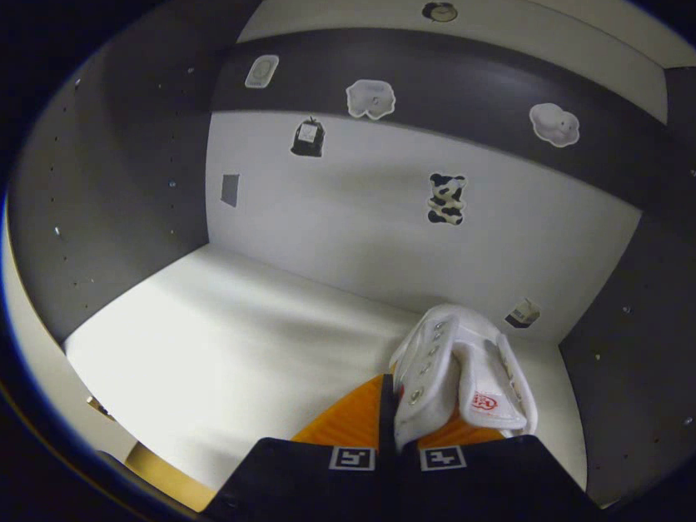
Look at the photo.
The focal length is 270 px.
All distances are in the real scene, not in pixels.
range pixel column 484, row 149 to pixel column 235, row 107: 277 millimeters
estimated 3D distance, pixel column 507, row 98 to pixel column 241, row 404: 353 millimeters
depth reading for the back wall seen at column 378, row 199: 241 millimeters
